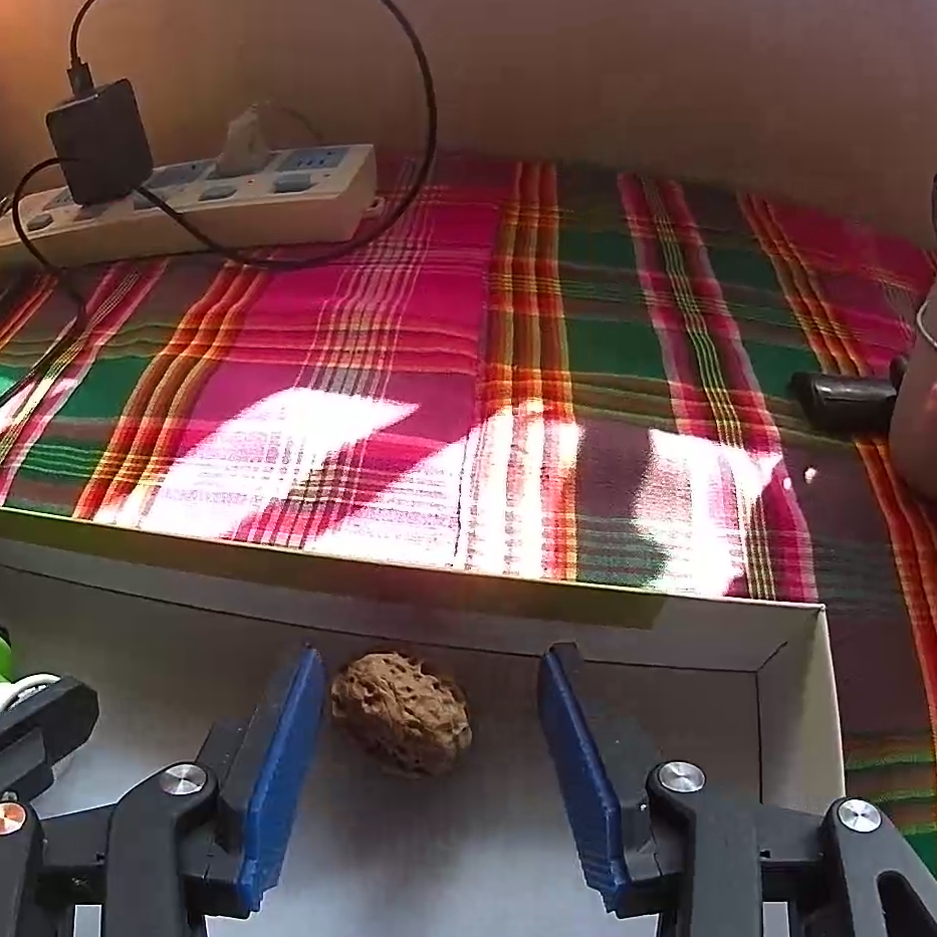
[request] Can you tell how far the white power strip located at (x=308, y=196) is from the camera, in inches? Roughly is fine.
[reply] Around 10 inches.
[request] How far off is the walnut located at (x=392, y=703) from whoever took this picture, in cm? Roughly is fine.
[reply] It's about 11 centimeters away.
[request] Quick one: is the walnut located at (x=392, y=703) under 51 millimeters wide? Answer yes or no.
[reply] yes
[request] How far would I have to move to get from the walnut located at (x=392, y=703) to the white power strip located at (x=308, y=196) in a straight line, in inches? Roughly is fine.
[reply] Just about 9 inches.
